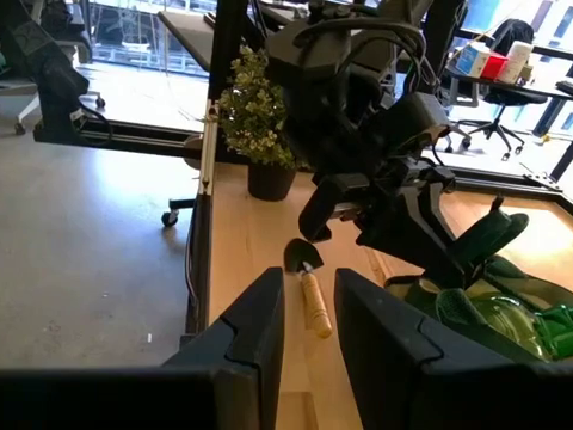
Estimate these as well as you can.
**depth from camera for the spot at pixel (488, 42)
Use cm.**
It's roughly 321.3 centimetres from the lens.

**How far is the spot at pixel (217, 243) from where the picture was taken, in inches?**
It's 19.4 inches away.

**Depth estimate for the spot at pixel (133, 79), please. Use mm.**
Around 3162 millimetres.

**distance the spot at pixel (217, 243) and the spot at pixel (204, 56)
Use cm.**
I'd say 60.8 centimetres.

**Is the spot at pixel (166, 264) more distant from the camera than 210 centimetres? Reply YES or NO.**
NO.

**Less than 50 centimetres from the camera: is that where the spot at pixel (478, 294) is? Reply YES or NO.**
YES.

